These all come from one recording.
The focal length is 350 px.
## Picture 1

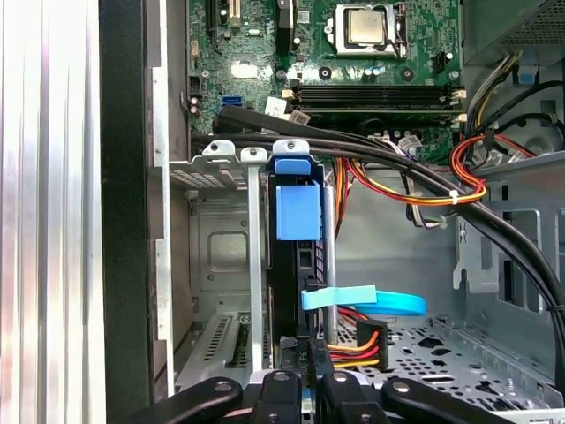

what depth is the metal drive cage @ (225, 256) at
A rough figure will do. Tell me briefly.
About 32 cm.

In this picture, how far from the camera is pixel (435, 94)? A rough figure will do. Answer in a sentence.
The camera is 30 cm from pixel (435, 94).

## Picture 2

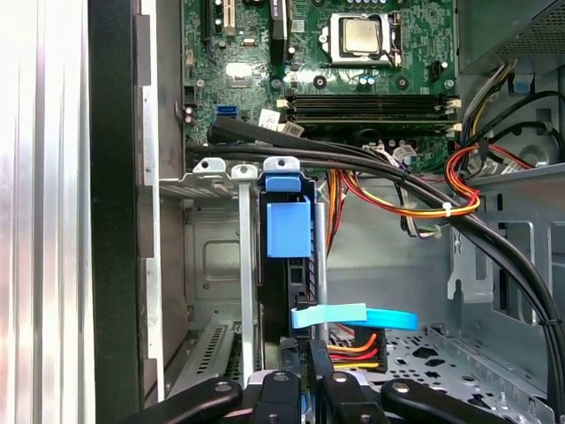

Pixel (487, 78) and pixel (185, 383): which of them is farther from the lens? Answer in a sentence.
Pixel (487, 78) is the farther one.

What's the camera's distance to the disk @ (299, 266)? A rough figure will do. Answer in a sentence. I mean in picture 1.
The disk @ (299, 266) sits about 17 cm away.

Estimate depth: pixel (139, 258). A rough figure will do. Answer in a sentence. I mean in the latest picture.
I'd estimate 15 cm.

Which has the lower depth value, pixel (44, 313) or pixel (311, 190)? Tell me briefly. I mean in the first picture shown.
Pixel (311, 190), I think.

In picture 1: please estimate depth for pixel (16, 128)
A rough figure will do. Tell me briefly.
Depth: 31 cm.

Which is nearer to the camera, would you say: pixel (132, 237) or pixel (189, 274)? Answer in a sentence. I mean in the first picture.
Pixel (132, 237) is closer.

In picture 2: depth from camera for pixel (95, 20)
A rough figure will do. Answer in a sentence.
Its depth is about 15 cm.

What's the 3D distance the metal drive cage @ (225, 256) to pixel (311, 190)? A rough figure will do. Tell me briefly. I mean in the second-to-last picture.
Roughly 17 cm.

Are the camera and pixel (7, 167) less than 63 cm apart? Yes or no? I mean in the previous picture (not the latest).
Yes.

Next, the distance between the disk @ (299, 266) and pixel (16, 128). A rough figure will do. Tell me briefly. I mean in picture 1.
Just about 30 cm.

